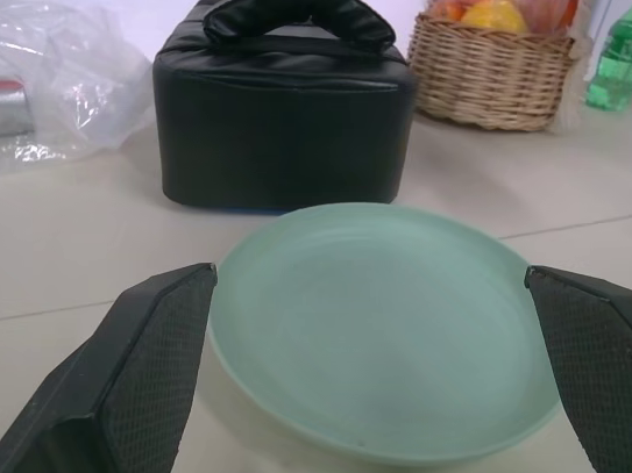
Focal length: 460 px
[request] How far is the surface at (119, 45) from where the picture was taken?
[reply] The surface at (119, 45) is at a depth of 15 in.
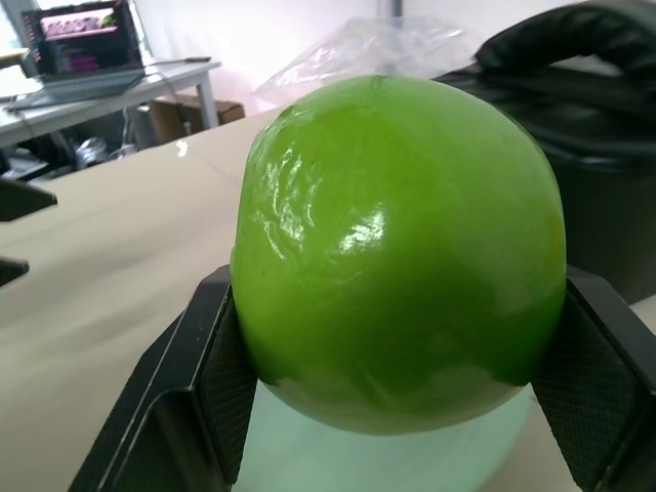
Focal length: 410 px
[request] How far is the surface at (601, 60) from where the picture was taken?
[reply] The surface at (601, 60) is at a depth of 9 in.
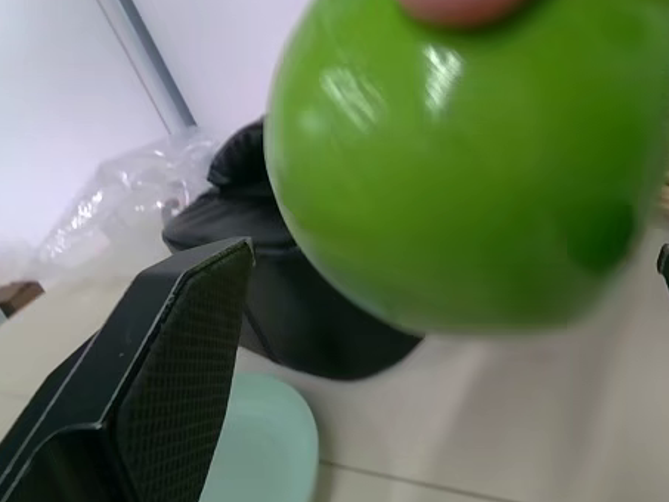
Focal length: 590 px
[request] How far is the surface at (334, 145) from where the picture was taken?
[reply] The surface at (334, 145) is at a depth of 3 in.
